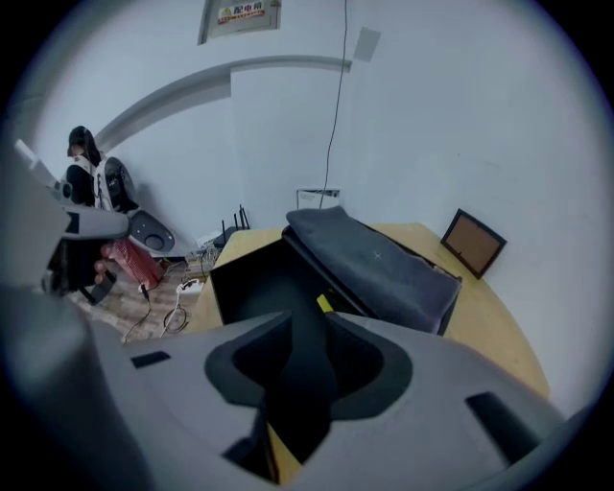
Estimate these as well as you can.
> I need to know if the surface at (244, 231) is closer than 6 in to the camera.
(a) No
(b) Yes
a
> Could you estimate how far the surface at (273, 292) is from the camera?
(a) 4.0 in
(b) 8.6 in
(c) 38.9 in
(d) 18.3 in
b
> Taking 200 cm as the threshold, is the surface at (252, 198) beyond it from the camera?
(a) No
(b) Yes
a
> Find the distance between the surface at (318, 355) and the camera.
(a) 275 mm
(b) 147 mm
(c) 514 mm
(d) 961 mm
b
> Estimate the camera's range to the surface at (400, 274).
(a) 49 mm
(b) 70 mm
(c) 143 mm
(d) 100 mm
c
